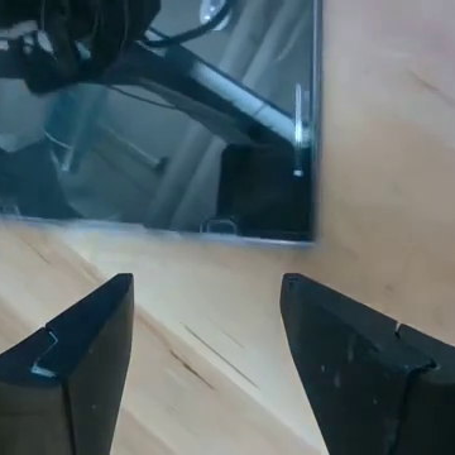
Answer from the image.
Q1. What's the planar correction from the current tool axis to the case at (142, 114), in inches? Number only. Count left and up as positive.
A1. 0.8, 1.8

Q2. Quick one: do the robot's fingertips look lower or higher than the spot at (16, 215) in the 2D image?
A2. lower

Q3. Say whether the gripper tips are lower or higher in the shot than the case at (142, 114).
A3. lower

